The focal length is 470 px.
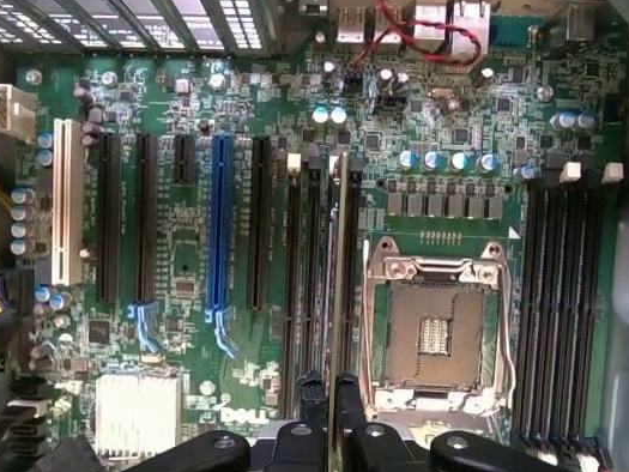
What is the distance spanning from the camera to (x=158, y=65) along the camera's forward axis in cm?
25.2

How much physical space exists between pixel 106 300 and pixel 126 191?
6.0cm

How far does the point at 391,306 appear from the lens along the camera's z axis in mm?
251

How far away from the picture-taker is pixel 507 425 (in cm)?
25.3

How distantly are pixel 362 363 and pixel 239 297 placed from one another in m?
0.075

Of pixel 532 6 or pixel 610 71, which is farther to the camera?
pixel 610 71

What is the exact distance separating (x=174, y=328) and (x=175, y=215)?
0.204 feet

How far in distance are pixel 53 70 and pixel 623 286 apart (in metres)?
0.322

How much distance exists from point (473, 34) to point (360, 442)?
0.190 m

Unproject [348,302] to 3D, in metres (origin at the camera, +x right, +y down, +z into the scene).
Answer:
(0.018, 0.035, 0.250)

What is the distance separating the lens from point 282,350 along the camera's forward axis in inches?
9.91

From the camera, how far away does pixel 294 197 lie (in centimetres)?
24.9

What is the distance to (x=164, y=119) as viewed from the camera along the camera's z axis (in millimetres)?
252

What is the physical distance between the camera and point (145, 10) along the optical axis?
203 mm

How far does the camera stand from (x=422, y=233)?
25.3cm

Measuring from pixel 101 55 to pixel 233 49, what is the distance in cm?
7.4

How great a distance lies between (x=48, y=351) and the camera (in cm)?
24.9

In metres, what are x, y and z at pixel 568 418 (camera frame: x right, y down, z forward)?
(0.136, 0.098, 0.253)

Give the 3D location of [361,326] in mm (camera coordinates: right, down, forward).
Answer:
(25, 48, 251)

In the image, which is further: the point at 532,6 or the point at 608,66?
the point at 608,66
